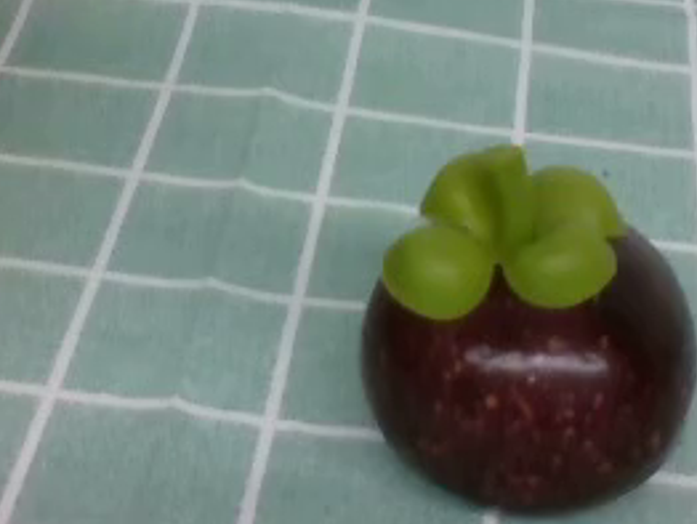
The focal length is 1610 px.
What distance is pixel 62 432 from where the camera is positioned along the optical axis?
1.101 feet

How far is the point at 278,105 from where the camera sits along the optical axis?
1.420ft

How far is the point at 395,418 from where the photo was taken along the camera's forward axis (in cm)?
31.3

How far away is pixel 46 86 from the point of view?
43.2 cm

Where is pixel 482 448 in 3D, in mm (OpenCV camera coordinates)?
(25, 35, 302)

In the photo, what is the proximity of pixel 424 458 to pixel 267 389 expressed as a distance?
0.050m

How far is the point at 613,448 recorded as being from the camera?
0.301 meters

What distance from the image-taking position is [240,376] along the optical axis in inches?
13.83

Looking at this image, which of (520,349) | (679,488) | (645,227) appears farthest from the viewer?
(645,227)

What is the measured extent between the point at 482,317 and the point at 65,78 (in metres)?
0.183

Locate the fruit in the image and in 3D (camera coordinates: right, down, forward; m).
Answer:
(530, 341), at (0.033, 0.015, 0.294)

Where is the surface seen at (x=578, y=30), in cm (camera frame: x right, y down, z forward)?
(6.7, -6.8, 47.4)

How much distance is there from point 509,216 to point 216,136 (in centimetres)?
13.5

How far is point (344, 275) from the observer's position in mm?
381

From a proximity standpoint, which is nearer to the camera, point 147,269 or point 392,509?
point 392,509

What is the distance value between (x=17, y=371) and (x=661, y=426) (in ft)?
0.451

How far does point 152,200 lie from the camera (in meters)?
0.397
